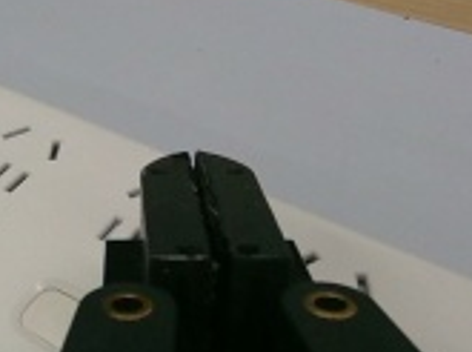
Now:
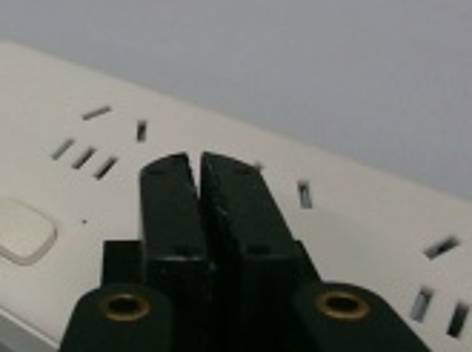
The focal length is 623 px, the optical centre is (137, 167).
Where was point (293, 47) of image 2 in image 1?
[218, 80]
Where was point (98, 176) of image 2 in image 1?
[9, 189]
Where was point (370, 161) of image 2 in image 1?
[273, 187]
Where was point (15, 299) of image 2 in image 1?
out of view
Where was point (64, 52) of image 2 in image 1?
[7, 77]
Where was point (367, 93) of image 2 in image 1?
[279, 125]
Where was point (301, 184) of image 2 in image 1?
hidden
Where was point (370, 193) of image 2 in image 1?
hidden
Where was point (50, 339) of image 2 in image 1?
out of view
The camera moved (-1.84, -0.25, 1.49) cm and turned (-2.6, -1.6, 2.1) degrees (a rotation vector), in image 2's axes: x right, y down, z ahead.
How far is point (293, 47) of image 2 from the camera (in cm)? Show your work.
Match in image 1: (218, 80)
Lens distortion: small
Without the rotation = (218, 80) rotated by (2.6, 1.6, -2.1) degrees = (233, 47)
Parallax in x = 233 − 293 = -60 px
Pixels from centre = 233 − 137 = 96 px
Depth = (focal length × move right − pixels from centre × move ahead) ÷ parallax = (623 × (-1.84) − 96 × 1.49) ÷ (-60) = (-1146.32 − 143.04) ÷ (-60) = -1289.36 ÷ (-60) = 21.5 cm
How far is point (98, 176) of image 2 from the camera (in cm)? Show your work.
Match in image 1: (9, 189)
Lens distortion: small
Without the rotation = (9, 189) rotated by (2.6, 1.6, -2.1) degrees = (27, 165)
Parallax in x = 27 − 98 = -71 px
Pixels from centre = 27 − 137 = -110 px
Depth = (focal length × move right − pixels from centre × move ahead) ÷ parallax = (623 × (-1.84) − (-110) × 1.49) ÷ (-71) = (-1146.32 − (-163.9)) ÷ (-71) = -982.42 ÷ (-71) = 13.8 cm
